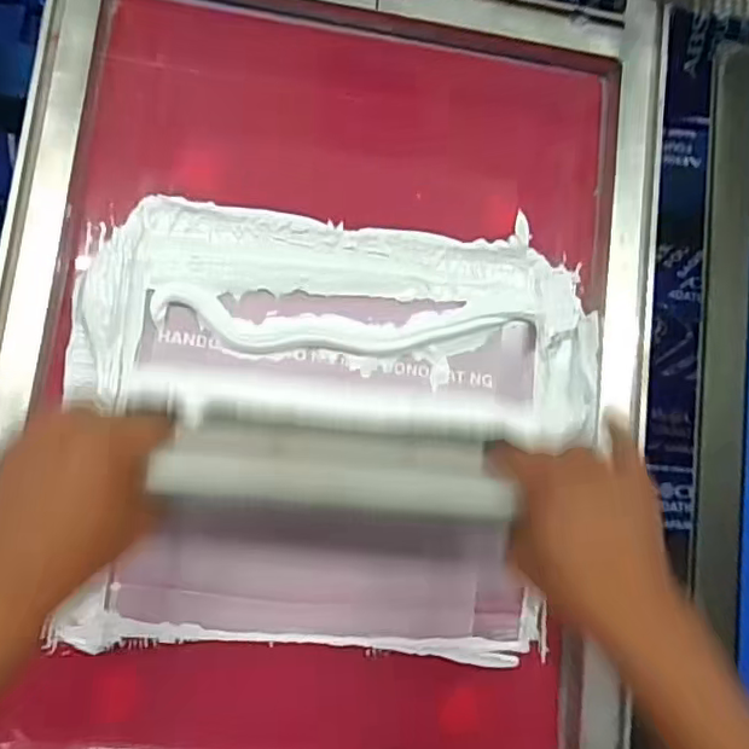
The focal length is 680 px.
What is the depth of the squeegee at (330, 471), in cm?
44.1
